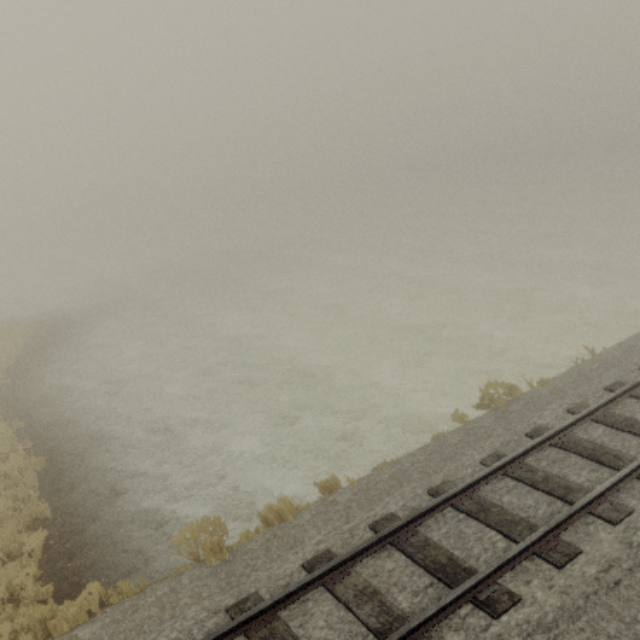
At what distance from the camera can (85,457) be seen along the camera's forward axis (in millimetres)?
14347

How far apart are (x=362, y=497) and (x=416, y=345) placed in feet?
34.6

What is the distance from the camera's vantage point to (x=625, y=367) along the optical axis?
14566 mm

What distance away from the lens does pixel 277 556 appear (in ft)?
30.7

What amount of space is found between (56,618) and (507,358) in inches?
591

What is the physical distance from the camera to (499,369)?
18.1m

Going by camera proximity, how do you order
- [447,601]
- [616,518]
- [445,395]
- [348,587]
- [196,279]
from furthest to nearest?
1. [196,279]
2. [445,395]
3. [616,518]
4. [348,587]
5. [447,601]

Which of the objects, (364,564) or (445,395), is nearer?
(364,564)

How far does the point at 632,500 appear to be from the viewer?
387 inches

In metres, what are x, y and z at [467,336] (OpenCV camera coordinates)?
(5.25, 0.62, 21.10)

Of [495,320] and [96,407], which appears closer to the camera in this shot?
[96,407]

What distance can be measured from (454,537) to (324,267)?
25.2 m

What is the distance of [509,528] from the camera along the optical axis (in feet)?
30.6

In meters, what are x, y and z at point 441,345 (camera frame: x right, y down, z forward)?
(4.21, 0.91, 20.47)

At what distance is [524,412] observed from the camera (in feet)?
43.3

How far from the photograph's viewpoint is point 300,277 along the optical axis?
1250 inches

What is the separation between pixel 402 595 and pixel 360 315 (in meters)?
16.8

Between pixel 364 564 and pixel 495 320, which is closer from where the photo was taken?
pixel 364 564

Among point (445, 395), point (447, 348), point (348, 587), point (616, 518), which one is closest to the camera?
point (348, 587)
